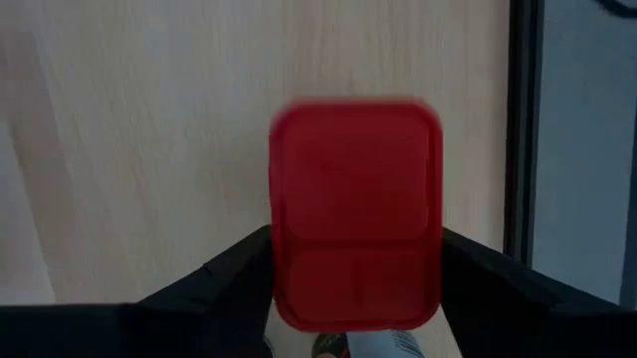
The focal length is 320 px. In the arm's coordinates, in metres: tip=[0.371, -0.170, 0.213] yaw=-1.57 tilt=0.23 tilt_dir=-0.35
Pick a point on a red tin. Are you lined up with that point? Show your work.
Red tin: at (289, 239)
Where the gripper would land: (352, 235)
Error right in the picture ≈ -0.021 m
Error up in the picture ≈ 0.006 m
Picture right, in the arm's axes = (cos(yaw), sin(yaw)) = (cos(-1.57), sin(-1.57)) = (0.001, -1.000)
Picture up, in the arm's axes = (-sin(yaw), cos(yaw)) = (1.000, 0.001)
Move = error right * picture right + error up * picture up = -0.021 * (0.001, -1.000) + 0.006 * (1.000, 0.001) = (0.006, 0.021) m
Target = tip + move = (0.371, -0.170) + (0.006, 0.021) = (0.377, -0.149) m
Length of the move = sqrt(0.006^2 + 0.021^2) = 0.022 m
Lined up (within 0.02 m)? 0.022 >= 0.02, so no
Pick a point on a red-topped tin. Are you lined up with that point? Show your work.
Red-topped tin: at (355, 215)
Where the gripper would land: (352, 235)
Error right in the picture ≈ -0.003 m
Error up in the picture ≈ 0.013 m
Picture right, in the arm's axes = (cos(yaw), sin(yaw)) = (cos(-1.57), sin(-1.57)) = (0.001, -1.000)
Picture up, in the arm's axes = (-sin(yaw), cos(yaw)) = (1.000, 0.001)
Move = error right * picture right + error up * picture up = -0.003 * (0.001, -1.000) + 0.013 * (1.000, 0.001) = (0.013, 0.003) m
Target = tip + move = (0.371, -0.170) + (0.013, 0.003) = (0.384, -0.167) m
Length of the move = sqrt(0.013^2 + 0.003^2) = 0.013 m
Lined up (within 0.02 m)? 0.013 < 0.02, so yes
